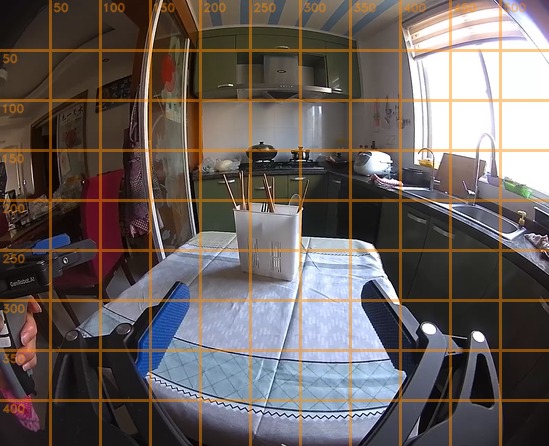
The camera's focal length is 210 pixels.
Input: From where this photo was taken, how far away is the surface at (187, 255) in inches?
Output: 23.0 inches from the camera.
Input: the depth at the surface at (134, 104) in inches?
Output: Depth: 40.4 inches.
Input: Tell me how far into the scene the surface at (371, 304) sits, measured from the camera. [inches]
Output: It's roughly 3.8 inches from the lens.
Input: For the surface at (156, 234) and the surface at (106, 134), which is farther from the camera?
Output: the surface at (106, 134)
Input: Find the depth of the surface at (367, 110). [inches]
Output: The depth is 73.6 inches.
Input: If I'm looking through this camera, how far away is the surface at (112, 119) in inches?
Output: 75.3 inches from the camera.
